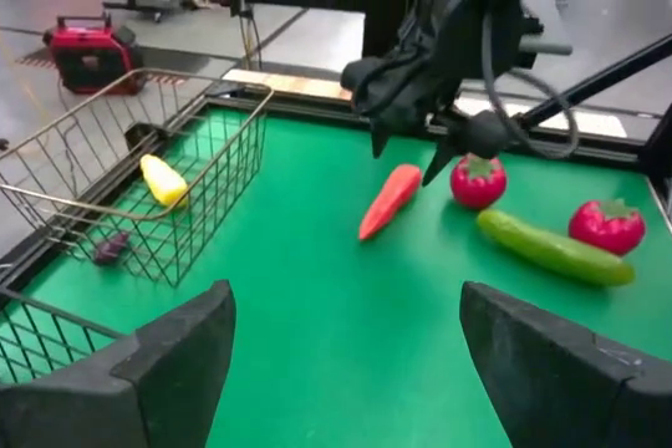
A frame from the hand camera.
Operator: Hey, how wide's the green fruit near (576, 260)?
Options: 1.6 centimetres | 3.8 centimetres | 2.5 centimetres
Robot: 3.8 centimetres
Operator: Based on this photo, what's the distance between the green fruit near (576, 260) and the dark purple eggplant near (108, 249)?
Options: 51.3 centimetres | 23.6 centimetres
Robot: 51.3 centimetres
